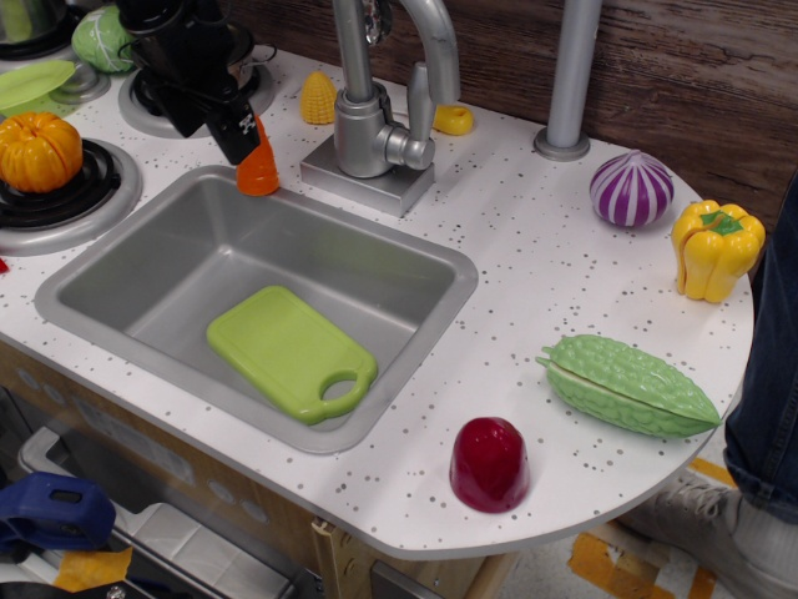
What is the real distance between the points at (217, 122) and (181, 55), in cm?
4.4
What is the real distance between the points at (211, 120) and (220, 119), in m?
0.008
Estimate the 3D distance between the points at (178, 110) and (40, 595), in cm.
36.0
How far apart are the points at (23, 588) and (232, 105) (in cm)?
30.3
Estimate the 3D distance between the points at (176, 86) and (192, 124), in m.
0.07
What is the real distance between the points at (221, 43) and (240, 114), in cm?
4.8
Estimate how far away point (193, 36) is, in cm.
46.1
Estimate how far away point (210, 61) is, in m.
0.48
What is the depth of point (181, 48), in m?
0.46
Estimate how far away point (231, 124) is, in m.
0.48
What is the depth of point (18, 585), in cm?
26.4
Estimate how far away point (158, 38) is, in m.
0.44
